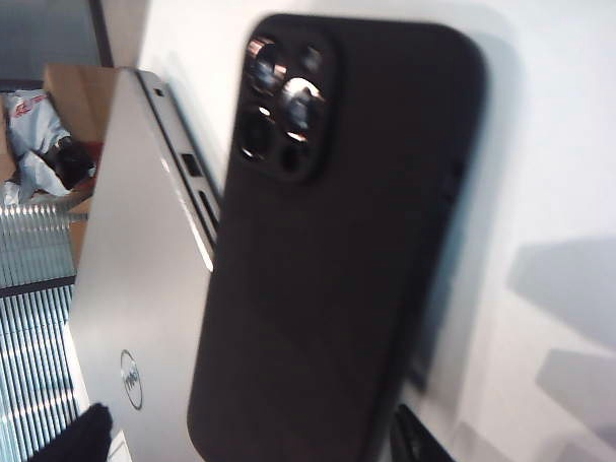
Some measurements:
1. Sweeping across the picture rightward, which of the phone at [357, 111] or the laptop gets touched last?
the phone
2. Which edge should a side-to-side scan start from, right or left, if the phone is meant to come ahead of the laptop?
right
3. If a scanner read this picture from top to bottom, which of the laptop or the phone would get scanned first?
the phone
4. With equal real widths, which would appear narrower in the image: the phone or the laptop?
the laptop
